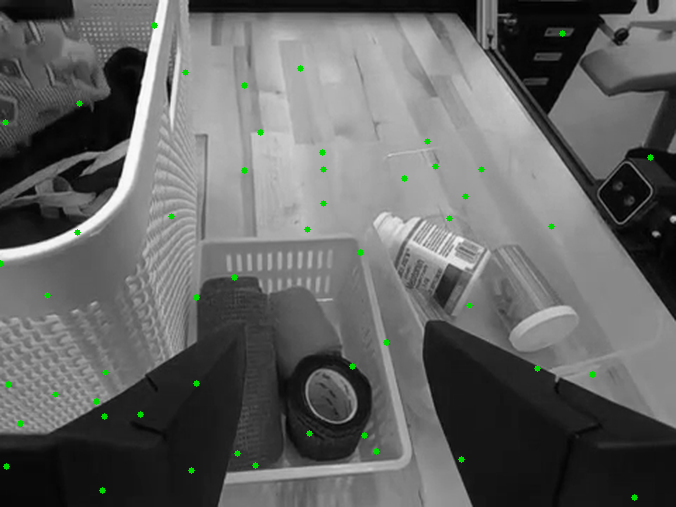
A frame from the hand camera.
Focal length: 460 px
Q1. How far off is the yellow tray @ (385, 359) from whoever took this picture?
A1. Roughly 0.270 m

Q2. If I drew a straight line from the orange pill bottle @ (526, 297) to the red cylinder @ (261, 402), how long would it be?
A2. Roughly 0.208 m

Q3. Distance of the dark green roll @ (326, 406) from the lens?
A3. Roughly 0.262 m

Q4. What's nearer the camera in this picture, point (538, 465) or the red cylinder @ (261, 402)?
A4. Point (538, 465)

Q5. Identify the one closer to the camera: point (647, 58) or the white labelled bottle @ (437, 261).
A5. The white labelled bottle @ (437, 261)

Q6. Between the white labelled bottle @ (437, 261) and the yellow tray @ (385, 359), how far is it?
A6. Roughly 0.095 m

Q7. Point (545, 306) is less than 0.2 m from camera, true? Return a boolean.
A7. False

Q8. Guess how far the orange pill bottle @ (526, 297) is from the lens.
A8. Roughly 0.344 m

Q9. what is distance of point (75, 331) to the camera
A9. Roughly 0.120 m

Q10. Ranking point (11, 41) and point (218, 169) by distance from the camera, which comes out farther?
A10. Point (218, 169)

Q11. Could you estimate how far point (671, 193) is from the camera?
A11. Roughly 0.416 m

